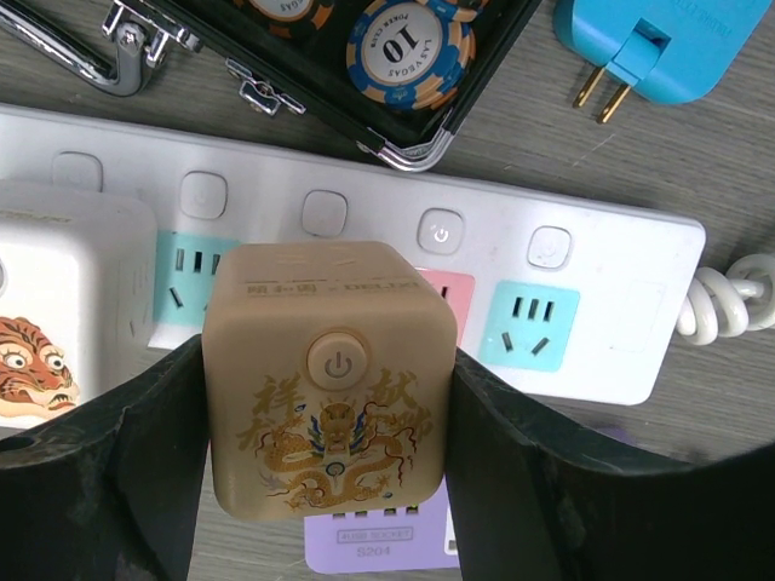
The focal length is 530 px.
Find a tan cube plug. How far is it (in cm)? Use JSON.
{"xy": [329, 326], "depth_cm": 11.0}
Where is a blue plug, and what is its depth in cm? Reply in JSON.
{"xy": [665, 45], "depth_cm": 18.9}
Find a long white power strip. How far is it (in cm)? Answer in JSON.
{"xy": [561, 271], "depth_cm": 19.5}
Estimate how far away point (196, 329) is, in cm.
19.3
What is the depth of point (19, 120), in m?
0.17
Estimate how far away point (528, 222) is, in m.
0.19
